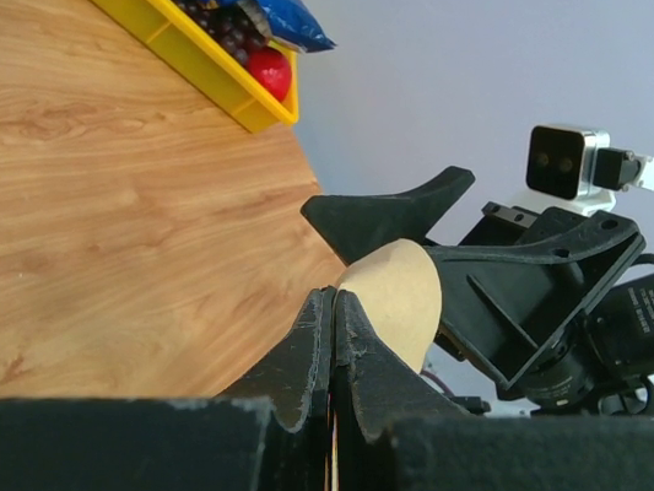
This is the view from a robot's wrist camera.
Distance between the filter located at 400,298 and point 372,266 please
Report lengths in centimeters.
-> 1.5 cm.
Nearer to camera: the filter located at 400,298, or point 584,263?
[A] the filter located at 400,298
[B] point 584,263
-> A
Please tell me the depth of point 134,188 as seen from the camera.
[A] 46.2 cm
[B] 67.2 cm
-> A
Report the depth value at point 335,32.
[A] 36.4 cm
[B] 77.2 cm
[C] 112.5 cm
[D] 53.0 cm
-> B
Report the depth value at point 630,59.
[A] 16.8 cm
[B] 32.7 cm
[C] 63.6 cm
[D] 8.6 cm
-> C
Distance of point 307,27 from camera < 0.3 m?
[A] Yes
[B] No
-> B
